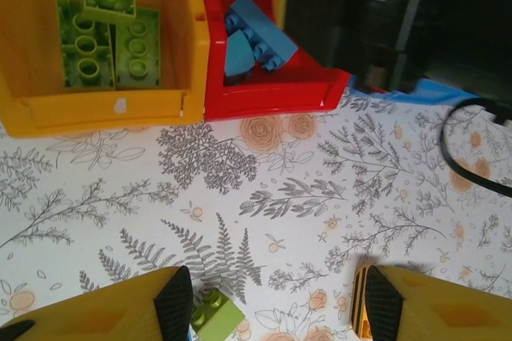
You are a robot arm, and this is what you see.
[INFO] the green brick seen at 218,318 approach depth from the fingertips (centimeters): 9.2
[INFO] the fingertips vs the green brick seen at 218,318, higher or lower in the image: higher
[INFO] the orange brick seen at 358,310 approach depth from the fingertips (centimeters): 14.4
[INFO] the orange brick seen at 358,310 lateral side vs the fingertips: right
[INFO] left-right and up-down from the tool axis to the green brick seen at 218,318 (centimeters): left: 4.0 and down: 13.1
